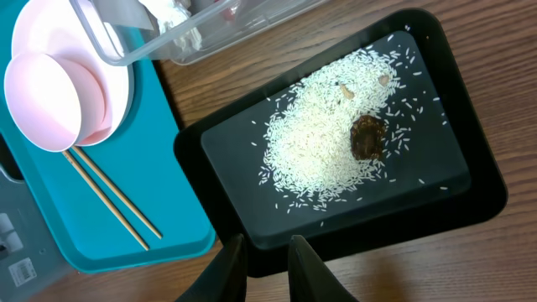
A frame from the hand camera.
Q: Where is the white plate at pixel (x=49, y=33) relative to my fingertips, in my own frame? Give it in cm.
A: left 28.2 / up 6.4 / forward 30.5
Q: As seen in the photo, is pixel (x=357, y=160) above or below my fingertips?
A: above
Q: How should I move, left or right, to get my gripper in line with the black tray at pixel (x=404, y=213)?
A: right
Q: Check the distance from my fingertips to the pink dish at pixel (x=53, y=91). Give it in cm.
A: 41.1
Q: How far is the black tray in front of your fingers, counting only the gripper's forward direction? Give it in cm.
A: 15.4
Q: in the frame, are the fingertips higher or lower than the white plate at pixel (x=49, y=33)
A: lower
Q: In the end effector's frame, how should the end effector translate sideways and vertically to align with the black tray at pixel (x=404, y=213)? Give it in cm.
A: right 14.0 / down 10.3
